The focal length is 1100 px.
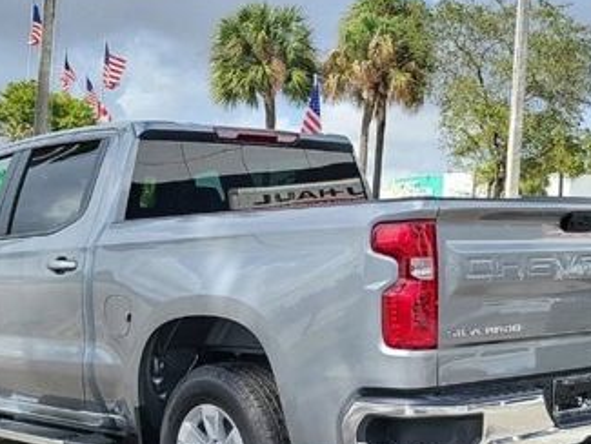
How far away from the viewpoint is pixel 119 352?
16.9ft

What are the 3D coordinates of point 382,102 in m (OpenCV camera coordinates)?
(3.08, -4.19, 39.25)

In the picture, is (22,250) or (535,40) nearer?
(22,250)

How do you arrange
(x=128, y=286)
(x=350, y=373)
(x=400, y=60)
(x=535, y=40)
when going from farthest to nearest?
(x=400, y=60) > (x=535, y=40) > (x=128, y=286) > (x=350, y=373)

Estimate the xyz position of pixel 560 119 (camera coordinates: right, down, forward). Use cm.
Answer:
(786, -303, 3298)

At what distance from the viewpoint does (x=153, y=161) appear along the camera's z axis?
5574mm

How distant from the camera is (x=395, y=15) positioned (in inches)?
1561

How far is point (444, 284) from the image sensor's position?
13.4ft

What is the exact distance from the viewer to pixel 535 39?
32.6 meters

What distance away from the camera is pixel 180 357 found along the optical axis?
5.17 meters

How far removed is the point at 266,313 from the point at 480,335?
858 mm

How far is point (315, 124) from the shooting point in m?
27.2

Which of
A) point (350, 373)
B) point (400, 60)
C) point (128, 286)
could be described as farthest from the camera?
point (400, 60)

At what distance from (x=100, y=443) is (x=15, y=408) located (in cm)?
85

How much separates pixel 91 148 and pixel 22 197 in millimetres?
596

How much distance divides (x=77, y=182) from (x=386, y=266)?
7.38 feet

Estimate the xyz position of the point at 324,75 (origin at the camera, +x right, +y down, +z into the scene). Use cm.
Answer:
(105, -531, 4052)

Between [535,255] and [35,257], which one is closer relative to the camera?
[535,255]

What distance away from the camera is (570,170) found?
125 feet

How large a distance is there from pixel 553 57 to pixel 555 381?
28.8 metres

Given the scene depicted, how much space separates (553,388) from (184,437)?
161 cm

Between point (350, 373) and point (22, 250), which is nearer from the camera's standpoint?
point (350, 373)

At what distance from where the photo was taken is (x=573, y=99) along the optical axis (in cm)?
3261
